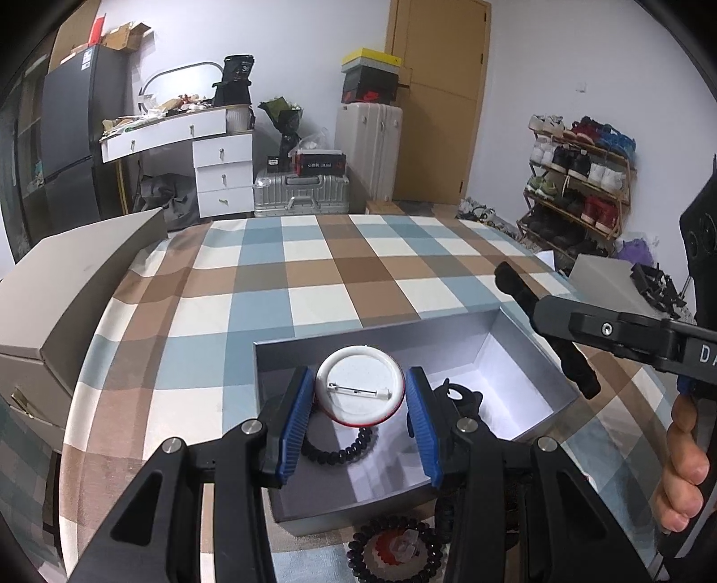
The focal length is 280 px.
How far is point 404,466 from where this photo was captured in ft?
0.507

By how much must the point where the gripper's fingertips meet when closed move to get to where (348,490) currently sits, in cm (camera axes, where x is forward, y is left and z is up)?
(0.8, 0.6, -7.5)

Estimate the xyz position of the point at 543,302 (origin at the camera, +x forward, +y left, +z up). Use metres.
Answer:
(0.112, -0.089, 0.002)

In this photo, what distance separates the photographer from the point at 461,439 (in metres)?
0.071

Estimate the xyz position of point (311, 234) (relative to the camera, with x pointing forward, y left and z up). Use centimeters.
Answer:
(42.7, 7.6, 11.4)

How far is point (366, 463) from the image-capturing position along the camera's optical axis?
0.154 meters

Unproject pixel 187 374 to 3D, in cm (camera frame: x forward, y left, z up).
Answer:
(19.1, 14.2, -5.6)

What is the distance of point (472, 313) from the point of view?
0.192 meters

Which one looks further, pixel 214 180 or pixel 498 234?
pixel 214 180

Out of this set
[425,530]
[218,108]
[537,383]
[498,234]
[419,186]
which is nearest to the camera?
[425,530]

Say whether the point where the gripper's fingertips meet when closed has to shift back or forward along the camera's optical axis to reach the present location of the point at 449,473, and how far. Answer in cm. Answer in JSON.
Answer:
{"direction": "back", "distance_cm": 6.8}

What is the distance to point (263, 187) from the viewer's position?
3.847 ft

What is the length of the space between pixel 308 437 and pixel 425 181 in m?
2.288

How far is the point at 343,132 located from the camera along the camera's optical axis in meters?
1.456

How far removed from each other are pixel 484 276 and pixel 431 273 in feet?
0.290

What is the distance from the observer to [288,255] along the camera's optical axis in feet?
1.189

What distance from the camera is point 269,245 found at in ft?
1.258

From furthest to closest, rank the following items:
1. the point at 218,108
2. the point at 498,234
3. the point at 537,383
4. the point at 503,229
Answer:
the point at 503,229
the point at 218,108
the point at 498,234
the point at 537,383

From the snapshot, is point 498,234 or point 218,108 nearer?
point 498,234

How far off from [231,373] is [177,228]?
1647 mm

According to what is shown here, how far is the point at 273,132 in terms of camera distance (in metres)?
1.524

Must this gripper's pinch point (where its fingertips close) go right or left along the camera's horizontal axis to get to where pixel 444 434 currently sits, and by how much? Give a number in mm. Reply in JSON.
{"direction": "right", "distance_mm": 26}

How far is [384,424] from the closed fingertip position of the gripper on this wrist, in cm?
7.0

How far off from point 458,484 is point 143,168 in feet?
7.453

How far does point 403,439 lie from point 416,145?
220.4 cm

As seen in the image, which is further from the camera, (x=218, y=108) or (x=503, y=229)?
(x=503, y=229)

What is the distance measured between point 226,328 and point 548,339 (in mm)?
255
